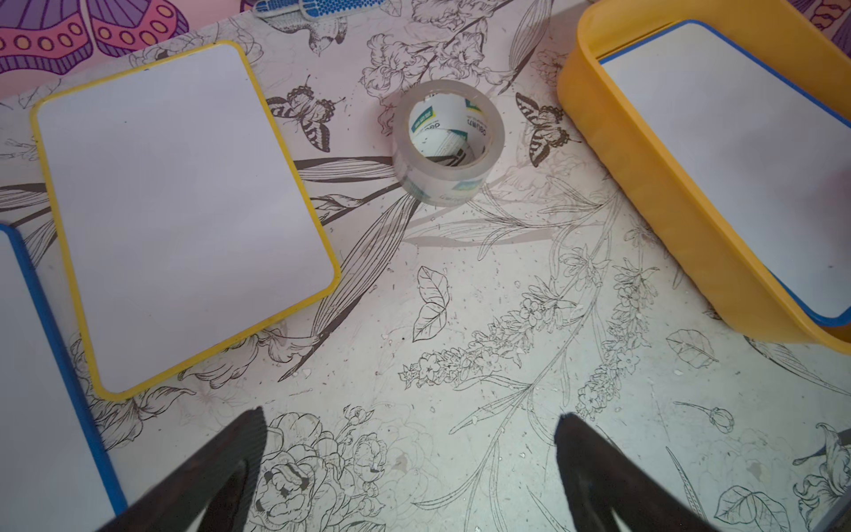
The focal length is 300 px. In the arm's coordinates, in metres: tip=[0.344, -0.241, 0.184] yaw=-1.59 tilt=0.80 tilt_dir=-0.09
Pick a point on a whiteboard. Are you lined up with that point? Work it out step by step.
Whiteboard: at (196, 248)
Going straight down, the gripper lands at: (397, 390)
Error right in the image: about -0.186 m
Error up in the image: about 0.116 m
Image right, in the arm's axes = (cos(yaw), sin(yaw)) = (cos(-1.59), sin(-1.59)) = (-0.019, -1.000)
Image up, in the arm's axes = (-sin(yaw), cos(yaw)) = (1.000, -0.019)
Move = error right * image right + error up * image up = -0.186 * (-0.019, -1.000) + 0.116 * (1.000, -0.019) = (0.120, 0.184) m
Goal = tip + move = (0.344, -0.241) + (0.120, 0.184) = (0.464, -0.057) m
Length of the move = sqrt(0.120^2 + 0.184^2) = 0.220 m
Lined up (within 0.02 m)? 0.220 >= 0.02, so no
